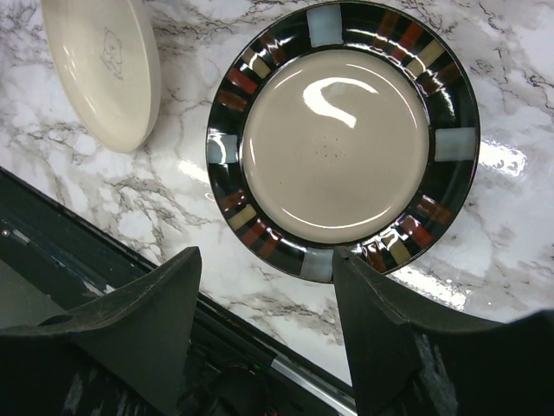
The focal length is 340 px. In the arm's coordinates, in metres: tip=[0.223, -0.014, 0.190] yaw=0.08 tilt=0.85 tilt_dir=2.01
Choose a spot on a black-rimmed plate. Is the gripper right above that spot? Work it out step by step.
Black-rimmed plate: at (342, 139)
Going straight down, the gripper lands at: (339, 216)
Offset right in the image ≈ 0.002 m
Offset up in the image ≈ 0.066 m
Image right, in the arm's axes = (cos(yaw), sin(yaw)) = (cos(0.08), sin(0.08)) = (0.997, 0.080)
Image up, in the arm's axes = (-sin(yaw), cos(yaw)) = (-0.080, 0.997)
Move = offset right · image right + offset up · image up = 0.002 · (0.997, 0.080) + 0.066 · (-0.080, 0.997) = (-0.003, 0.066) m
Goal = tip + move = (0.223, -0.014) + (-0.003, 0.066) = (0.220, 0.052) m
Distance to move = √((-0.003)² + 0.066²) = 0.066 m
Lined up (within 0.02 m)? 0.066 ≥ 0.02, so no
